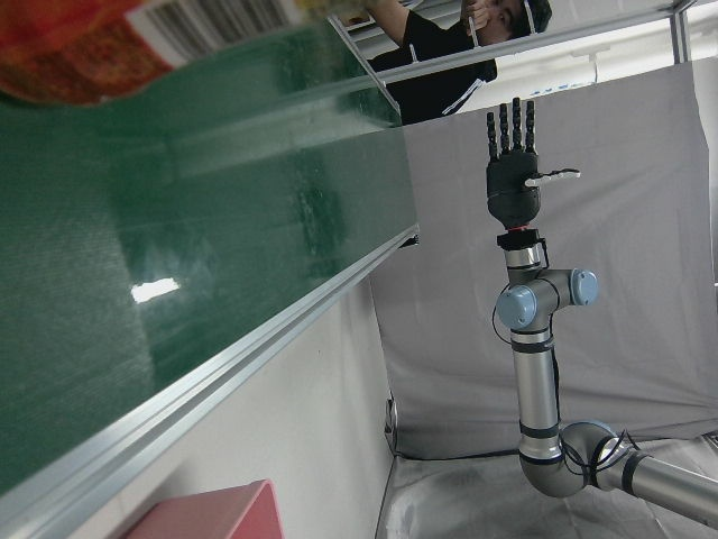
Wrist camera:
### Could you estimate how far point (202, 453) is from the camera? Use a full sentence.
The distance from the camera to point (202, 453) is 551 mm.

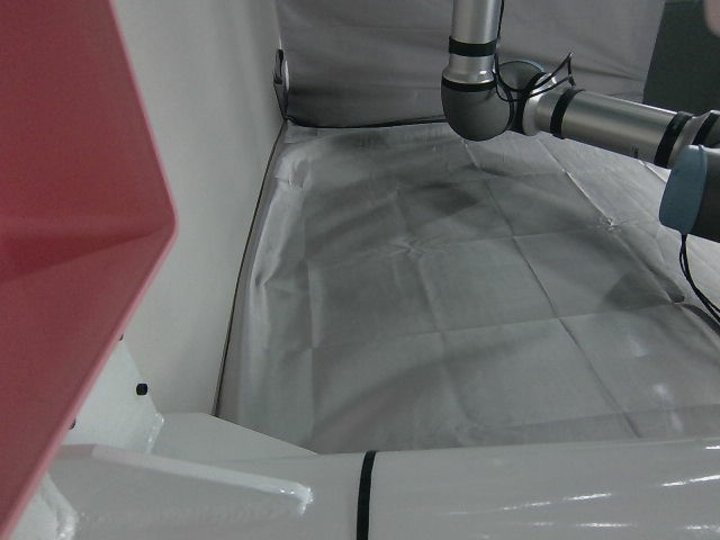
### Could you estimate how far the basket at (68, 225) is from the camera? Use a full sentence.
The distance from the camera to the basket at (68, 225) is 292 mm.

